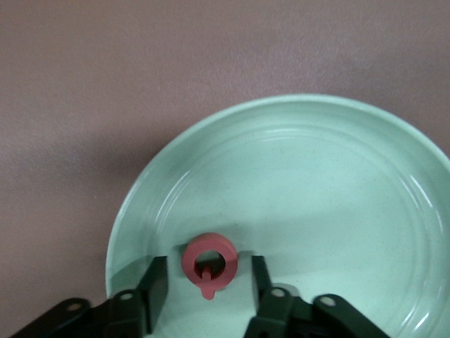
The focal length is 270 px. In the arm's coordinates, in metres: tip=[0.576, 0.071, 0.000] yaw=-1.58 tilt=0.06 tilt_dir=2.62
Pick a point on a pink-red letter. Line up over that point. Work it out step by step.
Pink-red letter: at (207, 263)
Going straight down, the gripper lands at: (208, 269)
Error right in the picture ≈ -0.001 m
Error up in the picture ≈ 0.003 m
Picture right, in the arm's axes = (cos(yaw), sin(yaw)) = (cos(-1.58), sin(-1.58)) = (-0.009, -1.000)
Picture up, in the arm's axes = (-sin(yaw), cos(yaw)) = (1.000, -0.009)
Move = error right × picture right + error up × picture up = -0.001 × (-0.009, -1.000) + 0.003 × (1.000, -0.009) = (0.003, 0.001) m
Target = tip + move = (0.576, 0.071) + (0.003, 0.001) = (0.579, 0.072) m
Distance to move = √(0.003² + 0.001²) = 0.003 m
Already lined up (within 0.02 m)? 0.003 < 0.02, so yes
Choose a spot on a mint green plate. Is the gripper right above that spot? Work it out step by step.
Mint green plate: at (337, 212)
Going straight down, the gripper lands at: (208, 269)
Error right in the picture ≈ 0.075 m
Error up in the picture ≈ 0.036 m
Picture right, in the arm's axes = (cos(yaw), sin(yaw)) = (cos(-1.58), sin(-1.58)) = (-0.009, -1.000)
Picture up, in the arm's axes = (-sin(yaw), cos(yaw)) = (1.000, -0.009)
Move = error right × picture right + error up × picture up = 0.075 × (-0.009, -1.000) + 0.036 × (1.000, -0.009) = (0.035, -0.075) m
Target = tip + move = (0.576, 0.071) + (0.035, -0.075) = (0.611, -0.004) m
Distance to move = √(0.035² + (-0.075)²) = 0.083 m
Lined up (within 0.02 m)? 0.083 ≥ 0.02, so no
